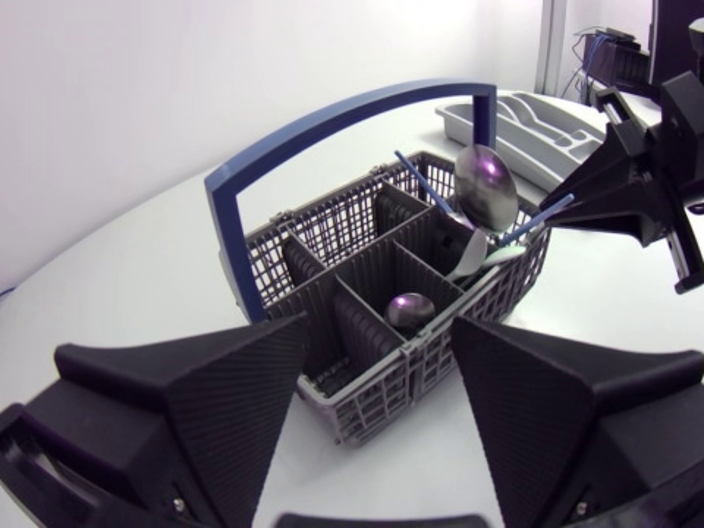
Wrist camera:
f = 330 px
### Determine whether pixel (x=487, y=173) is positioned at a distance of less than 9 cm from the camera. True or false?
False.

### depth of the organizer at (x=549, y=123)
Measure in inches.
24 in.

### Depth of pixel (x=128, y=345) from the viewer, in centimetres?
33 cm.

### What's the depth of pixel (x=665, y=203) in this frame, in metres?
0.13 m.

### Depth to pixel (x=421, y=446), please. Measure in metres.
0.23 m.

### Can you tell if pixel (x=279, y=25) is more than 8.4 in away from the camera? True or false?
True.

